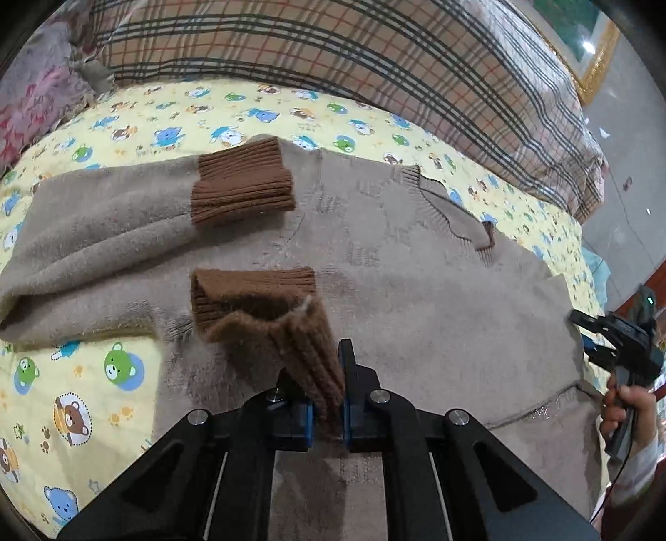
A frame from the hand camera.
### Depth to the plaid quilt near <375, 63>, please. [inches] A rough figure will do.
Approx. 11 inches

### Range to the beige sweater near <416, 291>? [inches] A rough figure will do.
Approx. 8 inches

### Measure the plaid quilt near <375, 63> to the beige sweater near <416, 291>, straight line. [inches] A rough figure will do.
Approx. 14 inches

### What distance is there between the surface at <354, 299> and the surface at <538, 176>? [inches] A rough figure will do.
Approx. 25 inches

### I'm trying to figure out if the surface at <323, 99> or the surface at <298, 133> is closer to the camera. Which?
The surface at <298, 133>

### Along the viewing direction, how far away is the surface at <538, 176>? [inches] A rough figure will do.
Approx. 17 inches

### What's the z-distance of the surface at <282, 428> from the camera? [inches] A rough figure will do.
Approx. 3 inches

